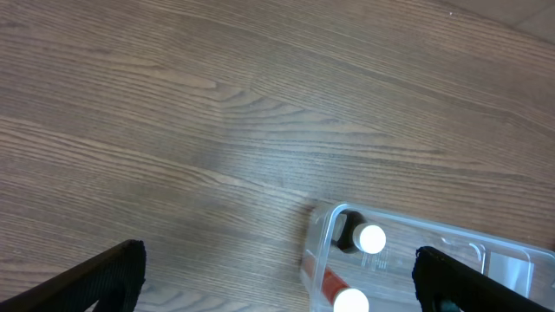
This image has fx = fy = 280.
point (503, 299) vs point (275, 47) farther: Point (275, 47)
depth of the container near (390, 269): 16.4 in
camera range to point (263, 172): 15.7 in
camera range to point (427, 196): 17.4 in
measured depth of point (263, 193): 15.6 in
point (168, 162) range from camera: 14.8 in
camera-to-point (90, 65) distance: 14.6 in
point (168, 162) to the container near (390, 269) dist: 14.0 in
